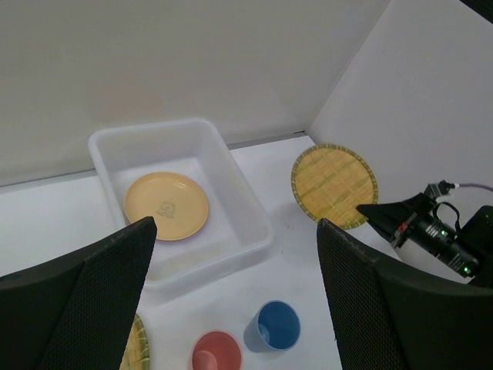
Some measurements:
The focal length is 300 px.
1. How broad is the round tray at (333, 180) in cm?
Maybe 15.0 centimetres.
2. Estimate, in the real 3D scene, the distance from the round tray at (333, 180) to the plate at (170, 196). Report lengths in cm.
Somewhere around 40.1 centimetres.
3. How long would a straight line from the blue cup at (274, 329) to the red cup at (216, 351) be in cm?
Roughly 12.9 centimetres.
